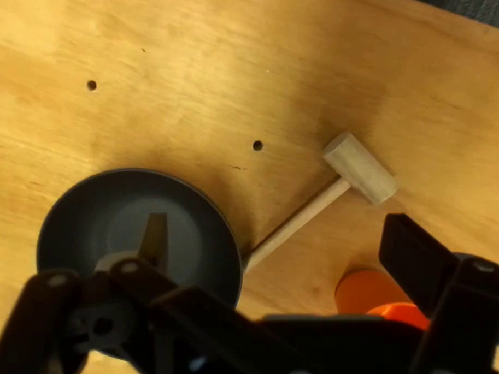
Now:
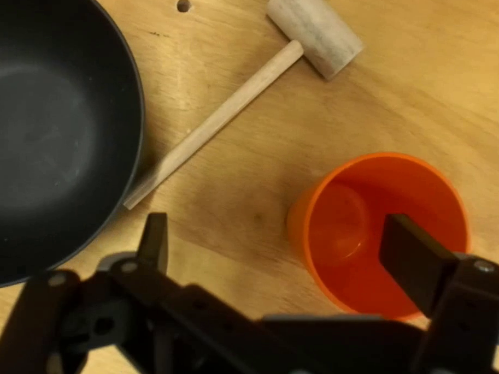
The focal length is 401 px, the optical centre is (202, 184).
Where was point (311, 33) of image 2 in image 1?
[356, 180]
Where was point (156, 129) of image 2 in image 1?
[241, 234]
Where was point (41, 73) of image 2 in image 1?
[159, 201]
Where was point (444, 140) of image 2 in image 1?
[459, 237]
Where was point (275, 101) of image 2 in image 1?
[328, 213]
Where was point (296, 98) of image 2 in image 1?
[344, 210]
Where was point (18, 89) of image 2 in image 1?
[144, 212]
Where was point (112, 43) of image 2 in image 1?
[216, 215]
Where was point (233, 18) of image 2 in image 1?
[296, 153]
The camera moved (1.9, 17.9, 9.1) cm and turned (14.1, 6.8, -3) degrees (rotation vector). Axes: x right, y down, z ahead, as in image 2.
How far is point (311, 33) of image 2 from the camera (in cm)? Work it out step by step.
In image 1: (356, 180)
Lens distortion: small
Corrected for the turn = (356, 180) rotated by (-14.1, -6.8, 3) degrees = (305, 286)
Shift in y = 286 - 33 = 253 px
Pixels from centre = 286 - 184 = 102 px
Depth = (focal length · move down - pixels from centre · move ahead) / shift = (401 · 17.9 - 102 · 9.1) / 253 = (7177.9 - 928.2) / 253 = 6249.7 / 253 = 24.7 cm
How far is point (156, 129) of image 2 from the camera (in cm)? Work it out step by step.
In image 1: (241, 234)
Lens distortion: small
Corrected for the turn = (241, 234) rotated by (-14.1, -6.8, 3) degrees = (188, 340)
Shift in y = 340 - 129 = 211 px
Pixels from centre = 340 - 184 = 156 px
Depth = (focal length · move down - pixels from centre · move ahead) / shift = (401 · 17.9 - 156 · 9.1) / 211 = (7177.9 - 1419.6) / 211 = 5758.3 / 211 = 27.3 cm
